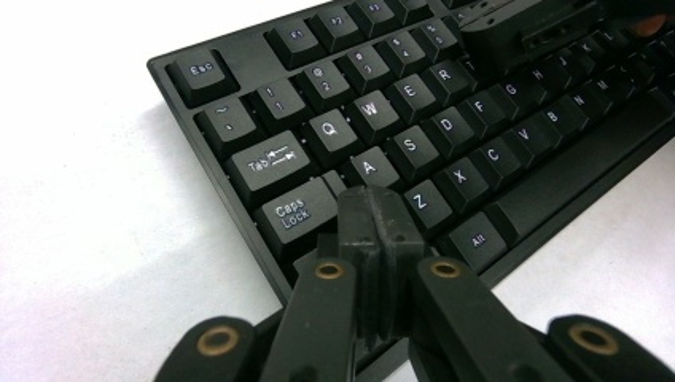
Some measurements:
Question: Judging by depth only, is the spot at pixel (643,101) nearer to the viewer than the spot at pixel (40,327)? Reply YES or NO.
Answer: NO

Question: how far is it the spot at pixel (169,239) to the spot at pixel (643,101)
Answer: 0.212 m

Question: What's the depth to the spot at pixel (343,29)?
Answer: 0.135 m

Question: What depth would a depth sensor at the camera report for the spot at pixel (554,209)?
Answer: 0.129 m

Question: Compute the depth of the spot at pixel (599,179) in camera coordinates.
Answer: 0.142 m

Question: Tell me the distance from the viewpoint to the spot at pixel (352,86).
Answer: 0.132 m

Question: At what distance from the camera does the spot at pixel (169,239) appear?
Answer: 0.115 m

